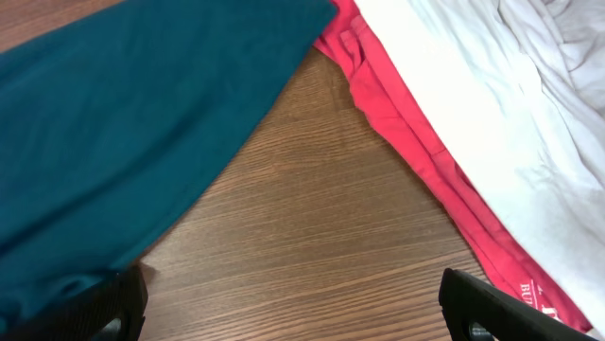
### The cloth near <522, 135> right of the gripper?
Yep.

